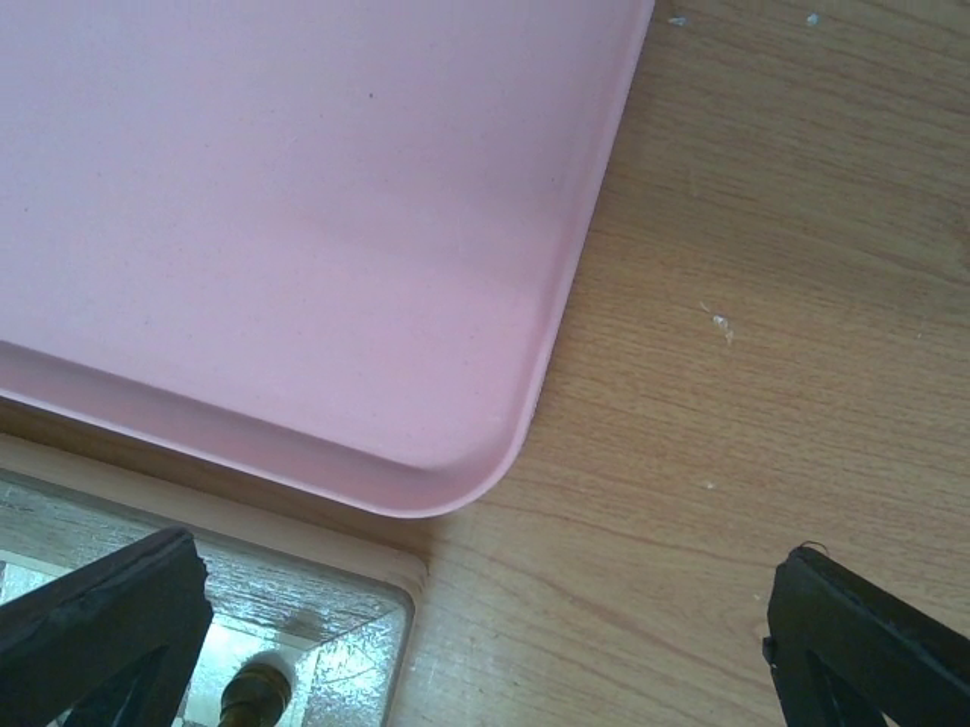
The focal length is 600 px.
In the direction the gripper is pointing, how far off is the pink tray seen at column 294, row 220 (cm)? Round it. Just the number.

10

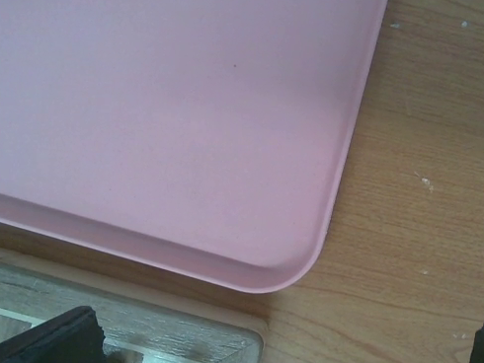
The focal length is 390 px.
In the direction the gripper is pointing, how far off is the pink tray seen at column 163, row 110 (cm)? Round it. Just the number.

14

